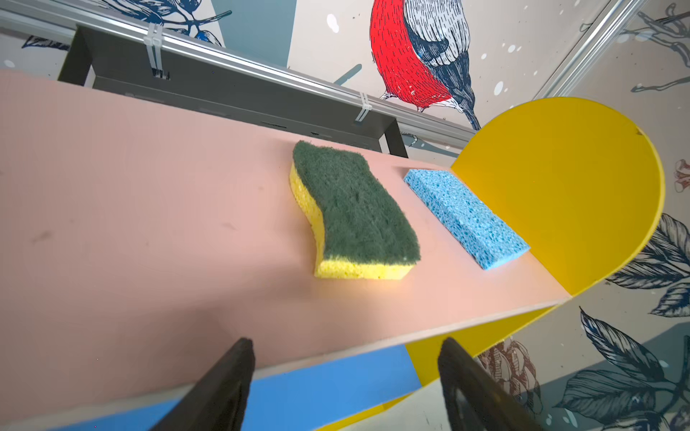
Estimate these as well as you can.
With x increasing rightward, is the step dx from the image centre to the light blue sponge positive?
yes
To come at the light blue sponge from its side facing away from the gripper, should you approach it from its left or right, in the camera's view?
right
